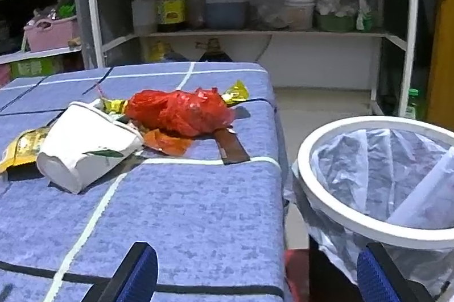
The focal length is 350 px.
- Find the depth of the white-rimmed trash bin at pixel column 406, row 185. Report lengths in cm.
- 45.5 centimeters
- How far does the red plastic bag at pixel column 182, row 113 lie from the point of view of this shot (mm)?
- 359 millimeters
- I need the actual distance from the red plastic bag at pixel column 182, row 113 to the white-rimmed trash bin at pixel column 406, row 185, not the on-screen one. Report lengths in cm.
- 31.2 centimeters
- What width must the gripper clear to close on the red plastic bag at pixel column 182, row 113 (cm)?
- 4.9 centimeters
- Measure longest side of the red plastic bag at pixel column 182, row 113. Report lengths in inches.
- 4.6 inches
